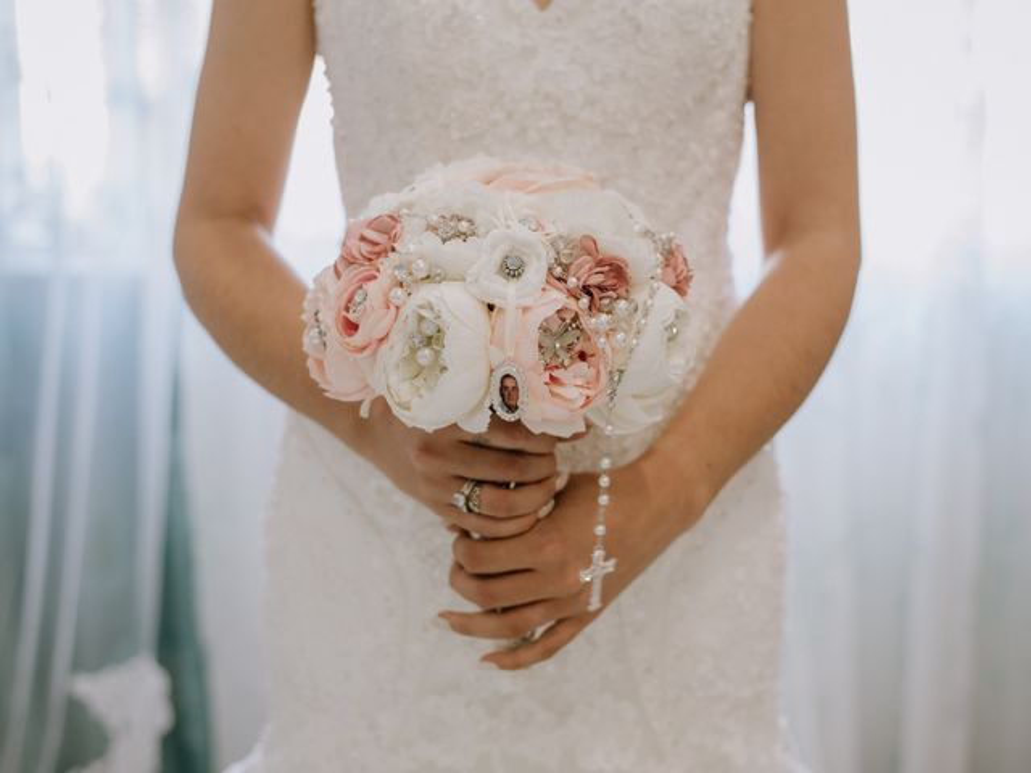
Input: Before the grasp: does the white fabric flower at pixel (437,359) fit within a 0.1 meters grip aperture?
Output: yep
Input: Any idea how wide the crucifix at pixel (596,575) is? Tell me briefly.
Output: My estimate is 0.024 meters.
Input: Can you estimate how long the crucifix at pixel (596,575) is? Tell me briefly.
Output: 0.045 meters or so.
Input: The white rose at pixel (648,371) length? Tell me briefly.
Output: 0.095 meters or so.
Input: Roughly how far is the bridal bouquet at pixel (503,303) from the crucifix at pixel (596,575) in the actual scene? Tell me briefly.
Output: Just about 0.254 meters.
